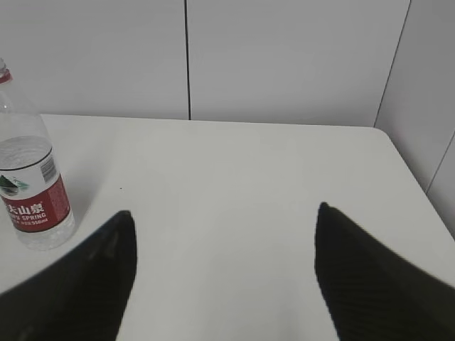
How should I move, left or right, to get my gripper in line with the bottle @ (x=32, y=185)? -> left
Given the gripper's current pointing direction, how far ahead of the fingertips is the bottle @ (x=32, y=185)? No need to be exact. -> 0.23 m
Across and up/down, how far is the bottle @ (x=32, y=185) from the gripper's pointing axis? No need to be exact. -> left 0.20 m / down 0.10 m
